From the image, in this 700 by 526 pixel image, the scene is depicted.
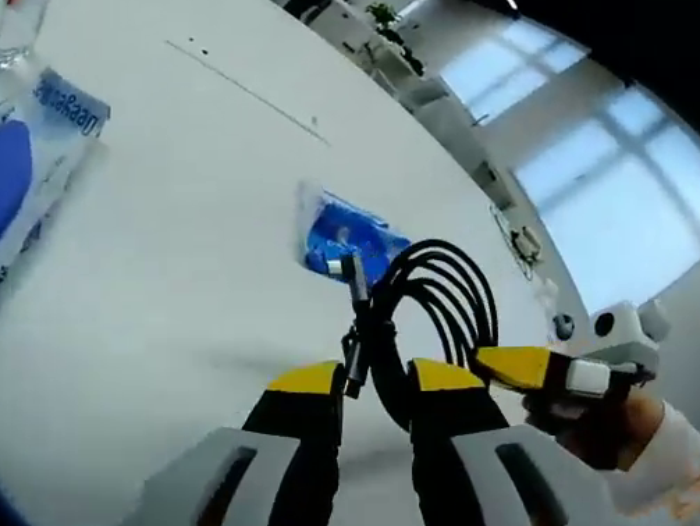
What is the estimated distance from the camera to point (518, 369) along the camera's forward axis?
15.3 cm

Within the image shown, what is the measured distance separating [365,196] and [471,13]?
5.578 m

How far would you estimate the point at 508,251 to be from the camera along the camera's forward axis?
41.11 inches

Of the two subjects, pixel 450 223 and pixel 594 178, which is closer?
pixel 450 223

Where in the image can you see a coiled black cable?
[440, 288]

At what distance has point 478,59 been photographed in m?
3.081

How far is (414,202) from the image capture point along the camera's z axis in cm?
52.2

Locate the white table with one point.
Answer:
(201, 249)

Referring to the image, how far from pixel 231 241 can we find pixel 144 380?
124 mm

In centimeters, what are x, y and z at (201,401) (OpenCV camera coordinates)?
(-8.8, 8.2, 14.2)

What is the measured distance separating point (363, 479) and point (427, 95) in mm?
2653

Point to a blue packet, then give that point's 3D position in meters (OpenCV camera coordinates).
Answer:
(343, 235), at (-0.007, -0.028, 0.299)

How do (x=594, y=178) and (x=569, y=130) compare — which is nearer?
(x=594, y=178)

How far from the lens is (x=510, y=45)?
2.703m

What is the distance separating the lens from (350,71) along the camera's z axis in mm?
700

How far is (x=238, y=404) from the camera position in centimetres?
15.8

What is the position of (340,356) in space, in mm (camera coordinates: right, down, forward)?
(-9, 78, 235)

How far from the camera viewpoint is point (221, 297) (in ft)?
0.614

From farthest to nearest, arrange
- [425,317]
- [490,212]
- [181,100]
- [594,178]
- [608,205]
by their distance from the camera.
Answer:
[594,178] > [608,205] > [490,212] > [425,317] > [181,100]

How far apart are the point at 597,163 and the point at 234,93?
270.5 centimetres
